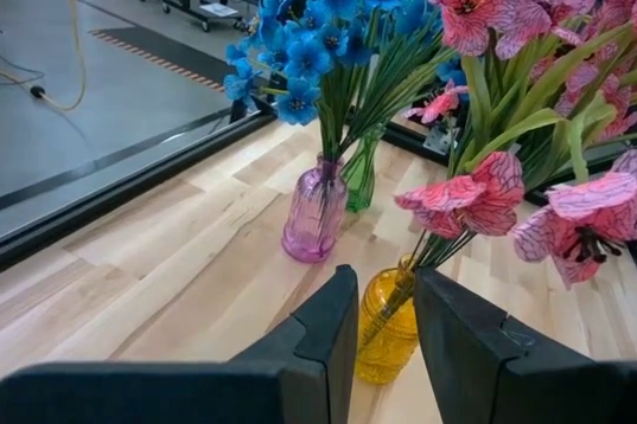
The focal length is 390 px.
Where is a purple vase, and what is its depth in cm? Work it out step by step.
Location: (319, 196)
Edge pixels: (292, 202), (342, 216)
Size in the image = sqrt((342 - 292)**2 + (216 - 202)**2) = 52 px
Real size ~ 6.0 cm
Depth = focal length * real size / size in the image = 390 * 6.0 / 52 = 45.0 cm
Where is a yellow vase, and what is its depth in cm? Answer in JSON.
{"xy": [388, 332], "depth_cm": 32.0}
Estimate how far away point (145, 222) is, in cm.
44.0
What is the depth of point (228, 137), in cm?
61.2
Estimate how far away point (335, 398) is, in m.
0.065
